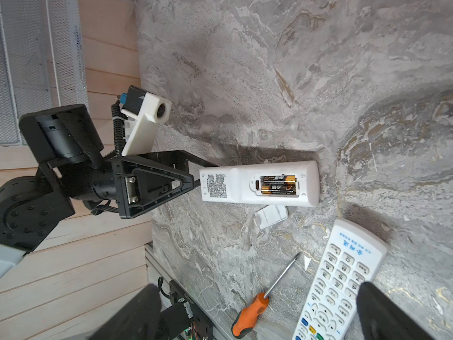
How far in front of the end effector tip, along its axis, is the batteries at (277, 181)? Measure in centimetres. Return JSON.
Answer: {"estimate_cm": 15.8}
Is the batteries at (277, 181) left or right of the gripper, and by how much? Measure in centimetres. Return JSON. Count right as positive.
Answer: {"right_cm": 2.7}
